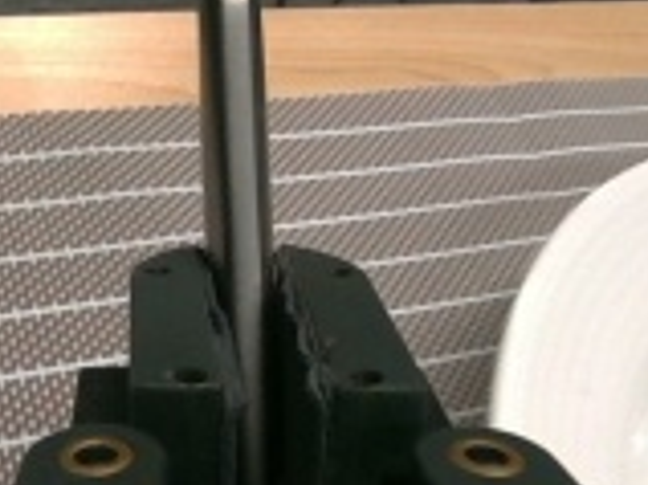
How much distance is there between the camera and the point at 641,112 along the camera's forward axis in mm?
271

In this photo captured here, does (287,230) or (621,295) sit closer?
(621,295)

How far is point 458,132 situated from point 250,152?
0.475 ft

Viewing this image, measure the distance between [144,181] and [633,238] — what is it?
0.099 m

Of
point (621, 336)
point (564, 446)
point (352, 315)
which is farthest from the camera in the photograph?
point (621, 336)

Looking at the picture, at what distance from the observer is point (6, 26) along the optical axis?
0.776 feet

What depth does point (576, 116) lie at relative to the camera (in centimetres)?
25.9

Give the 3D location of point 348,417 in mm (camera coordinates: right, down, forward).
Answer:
(2, 15, 78)

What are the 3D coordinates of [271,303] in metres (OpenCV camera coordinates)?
(-0.006, 0.007, 0.099)

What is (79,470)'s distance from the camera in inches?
2.66

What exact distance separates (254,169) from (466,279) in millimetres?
117

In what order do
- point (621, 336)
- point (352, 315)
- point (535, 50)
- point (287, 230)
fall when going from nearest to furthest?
1. point (352, 315)
2. point (621, 336)
3. point (287, 230)
4. point (535, 50)

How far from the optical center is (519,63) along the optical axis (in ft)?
0.985

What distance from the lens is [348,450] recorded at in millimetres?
78

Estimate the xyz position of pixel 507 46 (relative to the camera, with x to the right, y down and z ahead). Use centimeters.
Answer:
(5.7, -6.2, 30.4)

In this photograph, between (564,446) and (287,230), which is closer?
(564,446)

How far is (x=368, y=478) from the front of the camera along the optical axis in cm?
7.9

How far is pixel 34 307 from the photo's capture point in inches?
6.47

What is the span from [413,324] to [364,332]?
0.356 ft

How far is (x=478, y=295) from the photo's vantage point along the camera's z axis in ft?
0.678

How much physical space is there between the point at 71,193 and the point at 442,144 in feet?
0.317

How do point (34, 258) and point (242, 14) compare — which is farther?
point (34, 258)

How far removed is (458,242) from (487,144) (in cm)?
3.6
